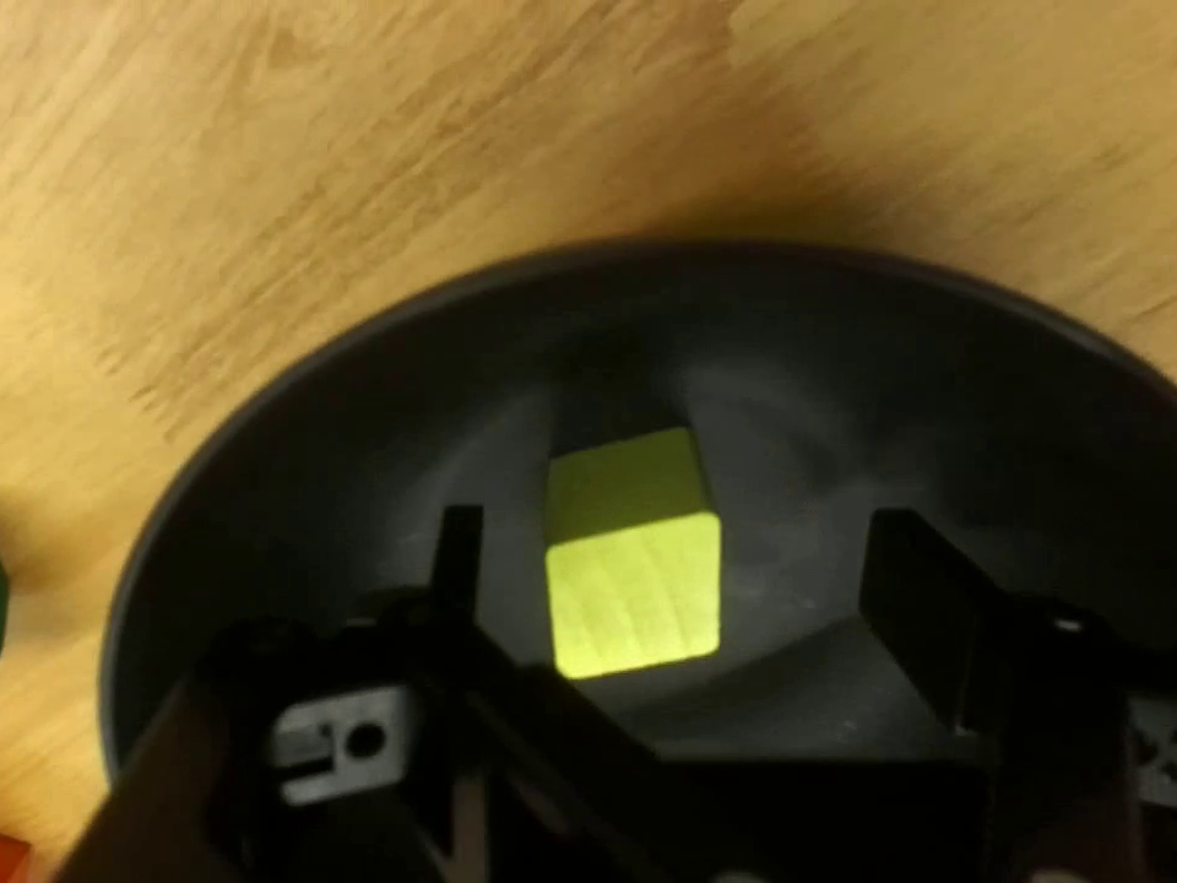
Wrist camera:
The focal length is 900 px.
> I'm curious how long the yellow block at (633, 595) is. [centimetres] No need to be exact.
4 cm
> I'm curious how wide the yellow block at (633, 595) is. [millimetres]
28 mm
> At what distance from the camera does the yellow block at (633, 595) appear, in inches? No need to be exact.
6 in
